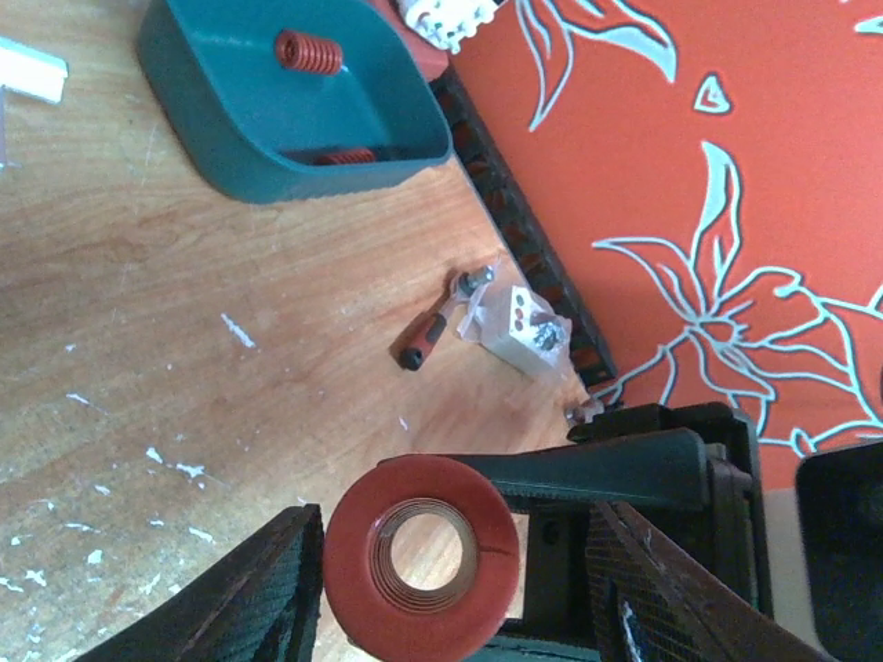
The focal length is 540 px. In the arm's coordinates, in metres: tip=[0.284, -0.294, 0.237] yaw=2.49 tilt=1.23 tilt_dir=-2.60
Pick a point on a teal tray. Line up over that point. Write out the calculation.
Teal tray: at (268, 123)
Going straight down, the gripper lands at: (73, 632)
Gap right in the image ≈ 0.003 m
Gap up in the image ≈ 0.348 m
Image right, in the arm's axes = (cos(yaw), sin(yaw)) = (cos(2.49), sin(2.49)) = (-0.795, 0.606)
Image up, in the arm's axes = (-sin(yaw), cos(yaw)) = (-0.606, -0.795)
Move = gap right × image right + gap up × image up = 0.003 × (-0.795, 0.606) + 0.348 × (-0.606, -0.795) = (-0.213, -0.275) m
Goal = tip + move = (0.284, -0.294) + (-0.213, -0.275) = (0.071, -0.569) m
Length of the move = √((-0.213)² + (-0.275)²) = 0.348 m
Lined up before the move (within 0.02 m)? 0.348 ≥ 0.02, so no
